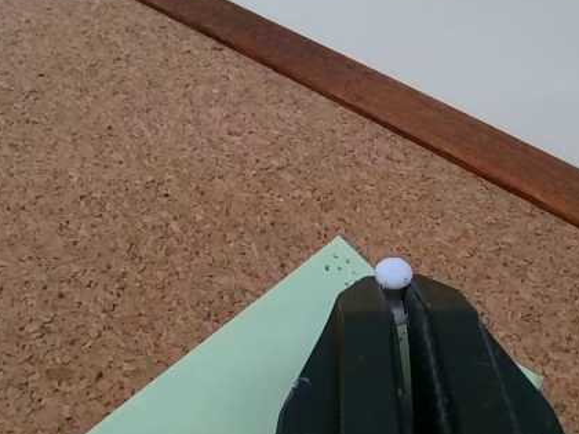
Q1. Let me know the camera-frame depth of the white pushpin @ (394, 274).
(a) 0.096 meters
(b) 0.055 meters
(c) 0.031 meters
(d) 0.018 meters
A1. (a) 0.096 meters

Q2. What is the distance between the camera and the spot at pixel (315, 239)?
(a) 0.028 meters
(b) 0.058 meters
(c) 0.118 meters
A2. (c) 0.118 meters

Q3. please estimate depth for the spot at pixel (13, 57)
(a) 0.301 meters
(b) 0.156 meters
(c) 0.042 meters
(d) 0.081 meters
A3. (b) 0.156 meters

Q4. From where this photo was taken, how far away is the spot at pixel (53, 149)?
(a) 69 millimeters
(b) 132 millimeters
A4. (b) 132 millimeters

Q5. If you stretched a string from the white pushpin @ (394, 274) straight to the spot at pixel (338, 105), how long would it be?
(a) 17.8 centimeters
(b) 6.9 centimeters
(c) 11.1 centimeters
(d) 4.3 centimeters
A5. (b) 6.9 centimeters

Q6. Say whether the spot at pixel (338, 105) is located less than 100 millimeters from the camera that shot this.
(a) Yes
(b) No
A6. (b) No

